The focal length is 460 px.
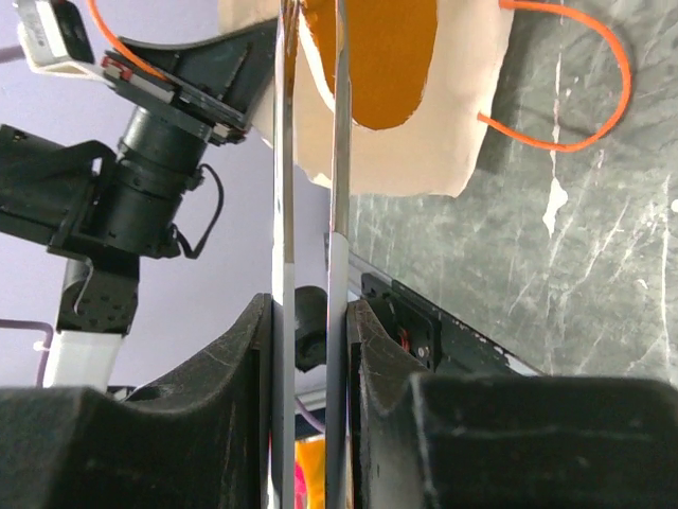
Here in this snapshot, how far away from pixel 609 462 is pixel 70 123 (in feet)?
2.55

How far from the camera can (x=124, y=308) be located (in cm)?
37.3

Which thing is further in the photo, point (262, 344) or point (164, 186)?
point (164, 186)

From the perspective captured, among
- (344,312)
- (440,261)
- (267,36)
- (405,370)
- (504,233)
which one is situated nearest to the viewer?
(405,370)

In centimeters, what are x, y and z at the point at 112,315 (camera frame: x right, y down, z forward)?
(-18.6, 5.0, 37.4)

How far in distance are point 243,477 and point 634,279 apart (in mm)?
252

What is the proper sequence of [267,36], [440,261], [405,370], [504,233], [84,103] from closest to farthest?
[405,370]
[267,36]
[504,233]
[440,261]
[84,103]

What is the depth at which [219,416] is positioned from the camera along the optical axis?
0.222 feet

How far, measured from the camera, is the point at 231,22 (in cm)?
31.9

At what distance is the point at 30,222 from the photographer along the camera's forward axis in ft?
1.04

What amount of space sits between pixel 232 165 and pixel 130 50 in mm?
440

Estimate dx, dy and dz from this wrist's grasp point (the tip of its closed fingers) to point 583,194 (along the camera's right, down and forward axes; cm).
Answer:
(15.7, -5.5, 13.2)

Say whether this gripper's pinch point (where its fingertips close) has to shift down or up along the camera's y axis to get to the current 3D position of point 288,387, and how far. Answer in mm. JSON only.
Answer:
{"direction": "down", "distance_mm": 18}

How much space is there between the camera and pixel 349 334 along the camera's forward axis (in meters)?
0.11

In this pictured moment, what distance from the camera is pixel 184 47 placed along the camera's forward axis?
0.31 meters

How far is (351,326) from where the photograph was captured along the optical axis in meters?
0.12

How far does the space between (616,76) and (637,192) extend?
0.06m

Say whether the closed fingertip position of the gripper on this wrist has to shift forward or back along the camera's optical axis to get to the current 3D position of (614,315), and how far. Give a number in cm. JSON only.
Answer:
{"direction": "forward", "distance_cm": 12.2}

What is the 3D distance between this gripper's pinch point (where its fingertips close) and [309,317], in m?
0.35

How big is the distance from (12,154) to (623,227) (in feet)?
1.25

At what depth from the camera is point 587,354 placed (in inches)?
11.63

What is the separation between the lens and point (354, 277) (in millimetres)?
705

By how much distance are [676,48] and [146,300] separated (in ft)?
2.41

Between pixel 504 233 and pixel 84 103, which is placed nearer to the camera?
pixel 504 233

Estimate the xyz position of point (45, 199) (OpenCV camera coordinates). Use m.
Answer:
(-0.201, -0.037, 0.309)

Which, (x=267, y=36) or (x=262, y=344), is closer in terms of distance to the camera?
(x=262, y=344)

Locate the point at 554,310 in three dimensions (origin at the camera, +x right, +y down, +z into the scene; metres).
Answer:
(0.149, 0.038, 0.317)
